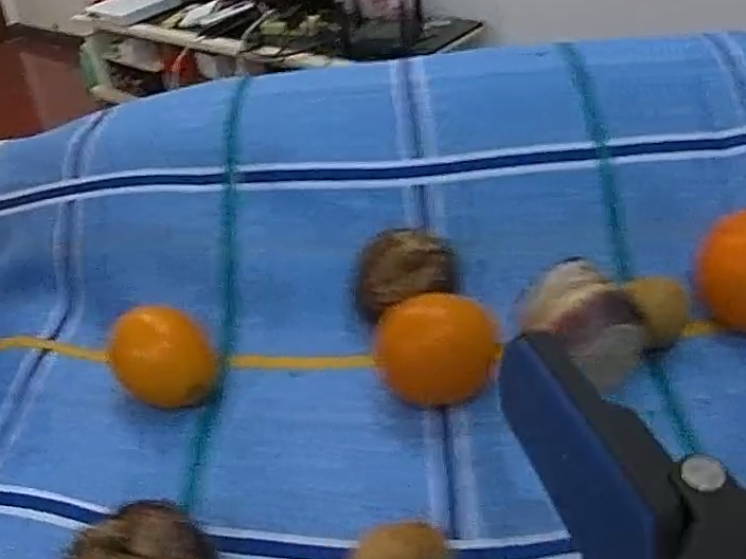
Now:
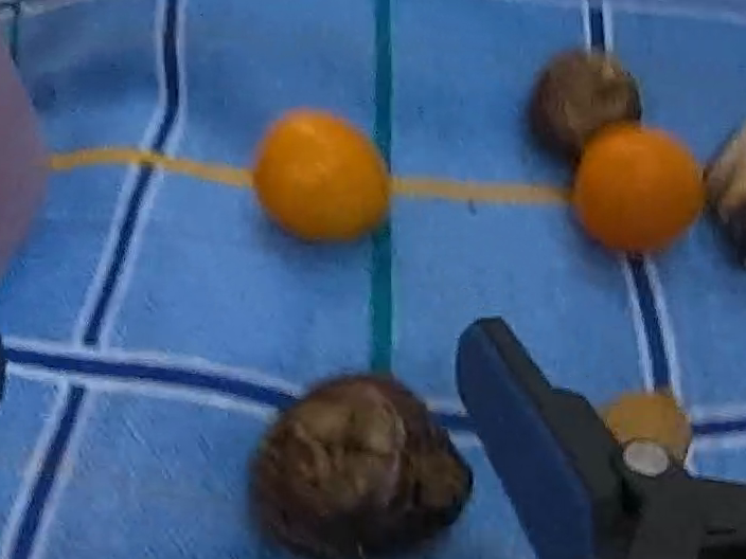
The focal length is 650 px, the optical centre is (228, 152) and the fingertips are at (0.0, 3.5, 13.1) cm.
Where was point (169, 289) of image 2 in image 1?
[43, 442]
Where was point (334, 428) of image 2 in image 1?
[107, 536]
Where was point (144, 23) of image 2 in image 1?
[48, 235]
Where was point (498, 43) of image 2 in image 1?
[329, 230]
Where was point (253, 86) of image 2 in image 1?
[129, 283]
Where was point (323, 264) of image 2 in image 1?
[162, 422]
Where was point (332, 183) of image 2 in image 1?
[166, 360]
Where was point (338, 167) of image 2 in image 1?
[171, 347]
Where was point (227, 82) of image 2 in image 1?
[109, 280]
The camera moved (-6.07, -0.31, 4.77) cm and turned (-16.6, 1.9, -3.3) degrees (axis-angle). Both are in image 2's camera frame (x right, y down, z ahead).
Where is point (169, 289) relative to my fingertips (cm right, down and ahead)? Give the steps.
Match in image 1: (43, 442)
Lens distortion: too large to triangulate
Depth by eye ~ 17.8 cm
Right of the camera = (x - centre x) * depth / focal length = (169 - 228) * 17.8 / 650 = -1.6 cm
Down from the camera = (y - centre y) * depth / focal length = (289 - 152) * 17.8 / 650 = 3.8 cm
Offset = (right, down, depth) - fingertips = (-1.6, 3.8, 17.8) - (0.0, 3.5, 13.1) = (-1.6, 0.3, 4.7) cm
Would the fingertips close on that exact spot? no
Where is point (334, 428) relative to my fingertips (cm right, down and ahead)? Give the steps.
Match in image 1: (107, 536)
Lens distortion: too large to triangulate
Depth by eye ~ 11.9 cm
Right of the camera ~ 2.1 cm
Down from the camera ~ 5.5 cm
Offset = (right, down, depth) - fingertips = (2.1, 5.5, 11.9) - (0.0, 3.5, 13.1) = (2.1, 2.0, -1.2) cm
Would the fingertips close on that exact spot? maybe
